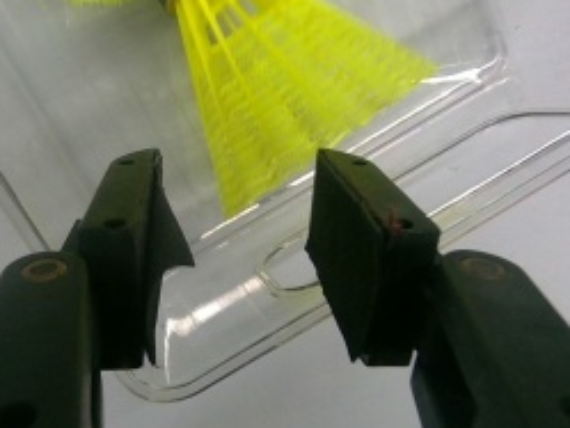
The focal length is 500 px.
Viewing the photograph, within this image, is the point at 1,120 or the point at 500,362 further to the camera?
the point at 1,120

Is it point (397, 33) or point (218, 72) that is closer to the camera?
point (218, 72)

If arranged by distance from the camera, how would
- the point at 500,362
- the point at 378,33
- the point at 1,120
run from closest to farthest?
the point at 500,362
the point at 1,120
the point at 378,33

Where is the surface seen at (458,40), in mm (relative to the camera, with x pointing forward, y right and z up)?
(215, 70, 71)

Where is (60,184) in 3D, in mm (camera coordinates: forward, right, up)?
(151, -72, 10)

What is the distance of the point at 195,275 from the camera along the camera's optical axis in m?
0.173

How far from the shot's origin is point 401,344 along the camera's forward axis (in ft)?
0.298

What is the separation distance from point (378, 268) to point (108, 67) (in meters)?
0.119

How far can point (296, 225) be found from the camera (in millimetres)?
187

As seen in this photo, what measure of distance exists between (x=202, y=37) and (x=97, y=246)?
0.293ft

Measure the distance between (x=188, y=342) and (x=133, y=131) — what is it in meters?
0.074

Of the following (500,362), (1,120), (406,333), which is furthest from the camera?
(1,120)

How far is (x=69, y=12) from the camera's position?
0.503 feet

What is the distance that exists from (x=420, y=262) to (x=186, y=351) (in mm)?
106

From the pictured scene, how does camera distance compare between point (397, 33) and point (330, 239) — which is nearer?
point (330, 239)

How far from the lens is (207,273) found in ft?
0.571

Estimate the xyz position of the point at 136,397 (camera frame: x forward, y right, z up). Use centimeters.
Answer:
(15.4, -4.8, -5.9)

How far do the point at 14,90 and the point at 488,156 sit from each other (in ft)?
0.599

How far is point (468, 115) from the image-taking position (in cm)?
21.5

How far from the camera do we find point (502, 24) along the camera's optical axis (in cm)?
22.7

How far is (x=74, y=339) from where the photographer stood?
0.060 metres

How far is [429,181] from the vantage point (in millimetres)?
204

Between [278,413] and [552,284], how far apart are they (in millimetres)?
135
